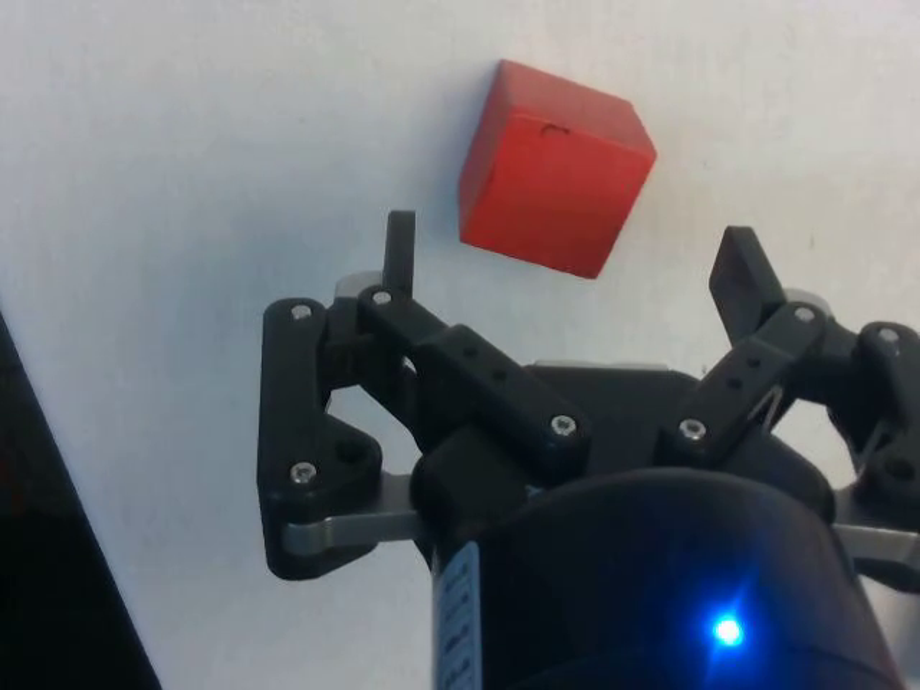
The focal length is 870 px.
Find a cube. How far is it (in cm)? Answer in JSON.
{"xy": [554, 168], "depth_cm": 27.7}
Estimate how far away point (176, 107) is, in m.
0.314
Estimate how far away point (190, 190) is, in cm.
33.2
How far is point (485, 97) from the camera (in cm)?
31.4
